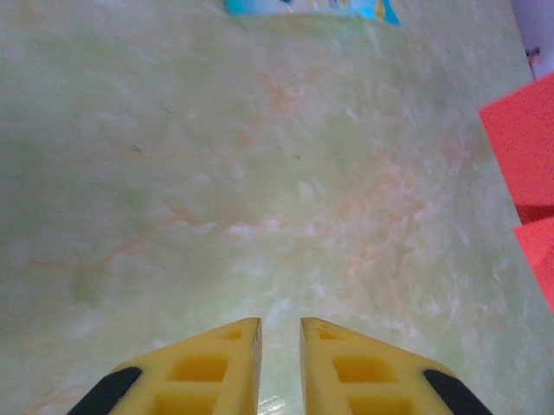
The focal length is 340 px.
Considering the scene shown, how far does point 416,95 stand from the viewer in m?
0.341

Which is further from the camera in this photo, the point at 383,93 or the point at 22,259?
the point at 383,93

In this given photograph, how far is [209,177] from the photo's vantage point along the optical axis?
0.199 m

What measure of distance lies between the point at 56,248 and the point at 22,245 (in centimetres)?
1.2

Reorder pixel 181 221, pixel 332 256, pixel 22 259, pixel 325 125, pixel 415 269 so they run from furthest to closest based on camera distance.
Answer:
1. pixel 415 269
2. pixel 325 125
3. pixel 332 256
4. pixel 181 221
5. pixel 22 259

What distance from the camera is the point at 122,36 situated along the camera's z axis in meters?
0.187

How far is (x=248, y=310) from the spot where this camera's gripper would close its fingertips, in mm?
106

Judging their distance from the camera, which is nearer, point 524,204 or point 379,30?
point 524,204

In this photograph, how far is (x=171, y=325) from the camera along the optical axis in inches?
6.74

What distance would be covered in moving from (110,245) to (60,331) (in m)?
0.042

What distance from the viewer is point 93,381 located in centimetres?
14.9

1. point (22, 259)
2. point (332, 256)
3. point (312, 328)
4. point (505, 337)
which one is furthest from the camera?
point (505, 337)

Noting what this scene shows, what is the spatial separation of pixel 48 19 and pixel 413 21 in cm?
34.8

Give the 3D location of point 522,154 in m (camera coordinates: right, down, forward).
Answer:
(0.195, -0.042, 0.267)

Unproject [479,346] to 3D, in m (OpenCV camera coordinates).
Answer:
(0.189, 0.130, 0.314)

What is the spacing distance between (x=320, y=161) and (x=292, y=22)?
0.113m

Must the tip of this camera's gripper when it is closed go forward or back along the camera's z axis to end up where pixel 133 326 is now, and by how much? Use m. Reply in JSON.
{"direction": "forward", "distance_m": 0.066}

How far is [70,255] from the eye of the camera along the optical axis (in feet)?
0.503

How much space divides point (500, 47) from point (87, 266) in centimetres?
59.9

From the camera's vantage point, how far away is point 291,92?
0.248 metres

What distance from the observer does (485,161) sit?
1.298 feet

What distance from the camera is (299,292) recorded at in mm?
217

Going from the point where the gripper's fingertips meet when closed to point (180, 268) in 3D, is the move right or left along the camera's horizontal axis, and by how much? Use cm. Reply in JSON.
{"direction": "left", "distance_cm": 5.2}

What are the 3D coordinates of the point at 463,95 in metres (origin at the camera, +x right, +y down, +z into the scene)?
(0.221, -0.132, 0.399)

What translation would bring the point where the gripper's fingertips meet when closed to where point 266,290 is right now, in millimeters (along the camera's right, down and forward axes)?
(-8, 21, 109)

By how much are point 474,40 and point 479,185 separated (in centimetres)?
21.7

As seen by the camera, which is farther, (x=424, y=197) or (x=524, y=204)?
(x=424, y=197)
